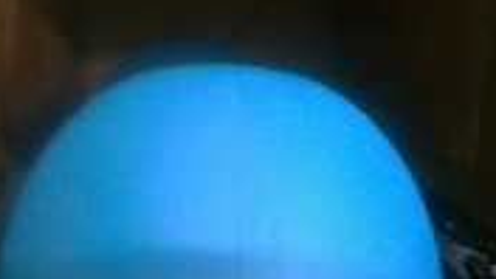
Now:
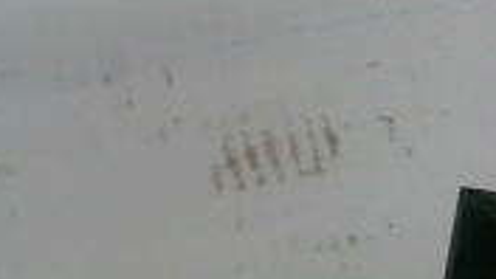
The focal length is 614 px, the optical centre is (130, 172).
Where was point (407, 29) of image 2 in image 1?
out of view
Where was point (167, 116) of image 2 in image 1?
out of view
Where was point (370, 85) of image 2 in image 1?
out of view
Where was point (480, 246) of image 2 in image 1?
on the gripper
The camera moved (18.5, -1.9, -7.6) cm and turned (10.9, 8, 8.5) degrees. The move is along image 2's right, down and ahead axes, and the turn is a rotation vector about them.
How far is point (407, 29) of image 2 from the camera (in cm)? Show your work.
Match in image 1: out of view, so can't triangulate
Depth ≈ 33.4 cm
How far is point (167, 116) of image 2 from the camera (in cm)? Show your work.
Match in image 1: out of view, so can't triangulate
Depth ≈ 32.4 cm
